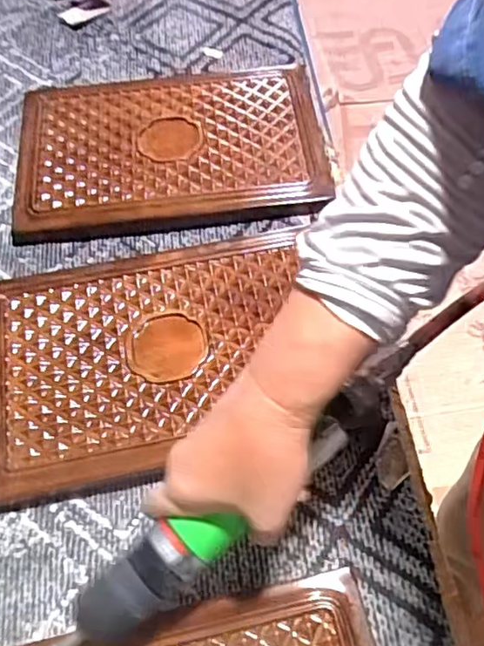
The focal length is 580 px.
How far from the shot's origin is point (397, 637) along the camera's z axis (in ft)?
1.234

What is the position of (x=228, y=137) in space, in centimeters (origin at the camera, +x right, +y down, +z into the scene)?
(-1.3, -19.2, 64.9)

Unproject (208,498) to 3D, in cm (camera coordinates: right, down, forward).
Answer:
(-1.9, 10.1, 32.5)

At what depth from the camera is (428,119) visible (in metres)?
0.292

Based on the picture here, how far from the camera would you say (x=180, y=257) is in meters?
0.552

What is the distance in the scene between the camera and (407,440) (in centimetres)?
45.9

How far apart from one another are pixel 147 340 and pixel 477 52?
32.4 centimetres

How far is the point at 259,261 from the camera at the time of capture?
54.7 cm

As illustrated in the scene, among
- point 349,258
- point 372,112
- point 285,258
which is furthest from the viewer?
point 372,112

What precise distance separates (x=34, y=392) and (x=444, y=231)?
0.341 metres

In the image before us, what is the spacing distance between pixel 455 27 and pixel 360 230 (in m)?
0.096

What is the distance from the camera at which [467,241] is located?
30.2cm

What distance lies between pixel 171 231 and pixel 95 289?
10.9cm

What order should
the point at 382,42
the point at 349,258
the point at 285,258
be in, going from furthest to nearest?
the point at 382,42 > the point at 285,258 > the point at 349,258

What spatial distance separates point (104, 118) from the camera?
26.50 inches

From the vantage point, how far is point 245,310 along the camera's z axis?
51.6 centimetres

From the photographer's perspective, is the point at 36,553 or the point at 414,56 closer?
the point at 36,553

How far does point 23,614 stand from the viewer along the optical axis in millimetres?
397

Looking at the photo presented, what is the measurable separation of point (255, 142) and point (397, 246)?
0.378m

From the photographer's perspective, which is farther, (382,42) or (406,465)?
(382,42)

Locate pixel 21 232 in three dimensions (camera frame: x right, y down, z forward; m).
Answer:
(-0.213, -0.085, 0.590)

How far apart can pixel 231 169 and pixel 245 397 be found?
0.364 meters

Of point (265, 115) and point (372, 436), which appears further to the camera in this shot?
point (265, 115)
